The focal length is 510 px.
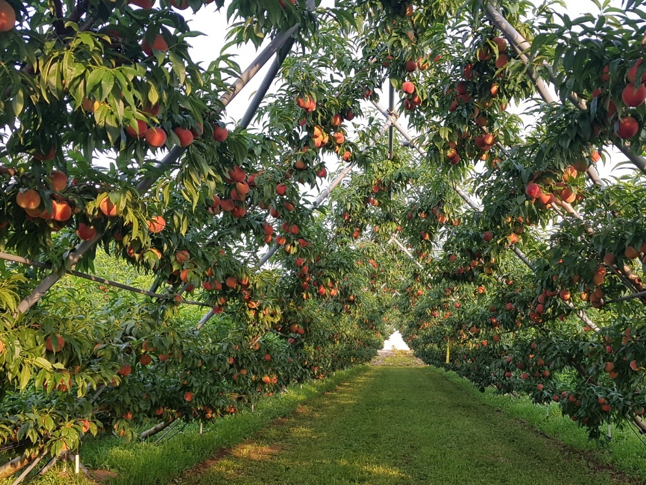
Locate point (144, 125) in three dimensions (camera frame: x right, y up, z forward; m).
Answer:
(-0.80, 0.53, 2.44)

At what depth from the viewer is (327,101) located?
20.5 feet

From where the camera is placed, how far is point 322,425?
10787mm

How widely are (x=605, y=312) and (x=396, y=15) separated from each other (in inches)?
183

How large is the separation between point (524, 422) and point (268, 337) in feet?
20.7

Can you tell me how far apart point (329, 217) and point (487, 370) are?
6.79m

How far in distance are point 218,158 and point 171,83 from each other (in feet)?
2.85

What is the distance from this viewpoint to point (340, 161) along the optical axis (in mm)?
8693

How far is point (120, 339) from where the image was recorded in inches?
198

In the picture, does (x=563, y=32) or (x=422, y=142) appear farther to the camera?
(x=422, y=142)

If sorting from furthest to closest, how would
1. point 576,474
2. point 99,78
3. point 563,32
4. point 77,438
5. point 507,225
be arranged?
point 576,474 → point 507,225 → point 77,438 → point 563,32 → point 99,78

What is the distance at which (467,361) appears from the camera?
17241 millimetres

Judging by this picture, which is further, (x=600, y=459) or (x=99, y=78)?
(x=600, y=459)

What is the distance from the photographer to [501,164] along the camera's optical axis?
504cm

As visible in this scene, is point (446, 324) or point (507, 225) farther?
point (446, 324)

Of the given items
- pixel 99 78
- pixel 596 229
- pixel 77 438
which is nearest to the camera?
pixel 99 78

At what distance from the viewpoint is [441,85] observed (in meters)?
4.83

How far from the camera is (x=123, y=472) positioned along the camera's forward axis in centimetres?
610

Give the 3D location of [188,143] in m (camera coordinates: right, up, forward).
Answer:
(-0.69, 0.52, 2.79)

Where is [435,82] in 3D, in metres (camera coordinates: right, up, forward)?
(1.20, 1.69, 5.38)

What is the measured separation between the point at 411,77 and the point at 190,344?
3934 millimetres

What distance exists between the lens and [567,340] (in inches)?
295

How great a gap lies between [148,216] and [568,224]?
4106 mm
